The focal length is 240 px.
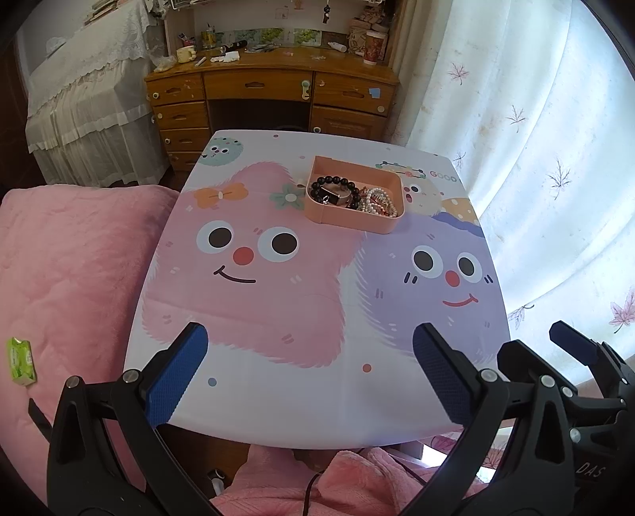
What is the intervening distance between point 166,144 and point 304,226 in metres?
1.21

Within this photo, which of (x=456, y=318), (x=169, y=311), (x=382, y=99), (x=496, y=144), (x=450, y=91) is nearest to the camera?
(x=169, y=311)

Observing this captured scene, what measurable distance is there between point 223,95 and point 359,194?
0.90 metres

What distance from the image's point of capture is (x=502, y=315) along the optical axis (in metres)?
0.36

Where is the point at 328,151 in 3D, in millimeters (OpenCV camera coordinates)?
(40, -234, 553)

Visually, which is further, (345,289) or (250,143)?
(250,143)

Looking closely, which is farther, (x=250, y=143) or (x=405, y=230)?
(x=250, y=143)

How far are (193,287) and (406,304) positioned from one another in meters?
0.34

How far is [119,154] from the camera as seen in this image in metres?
1.04

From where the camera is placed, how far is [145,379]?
58mm

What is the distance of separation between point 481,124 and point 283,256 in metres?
0.54

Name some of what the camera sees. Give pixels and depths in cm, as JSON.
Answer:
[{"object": "pink plastic tray", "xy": [349, 222], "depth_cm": 42.1}]

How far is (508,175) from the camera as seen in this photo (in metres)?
0.35

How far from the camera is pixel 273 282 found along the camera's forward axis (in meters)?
0.37

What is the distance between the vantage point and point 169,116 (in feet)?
3.20

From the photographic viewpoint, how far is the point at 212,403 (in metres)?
0.26

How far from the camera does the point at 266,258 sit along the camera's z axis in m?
0.39

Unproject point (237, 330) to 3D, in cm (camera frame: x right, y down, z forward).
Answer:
(-10.5, 11.6, 32.3)
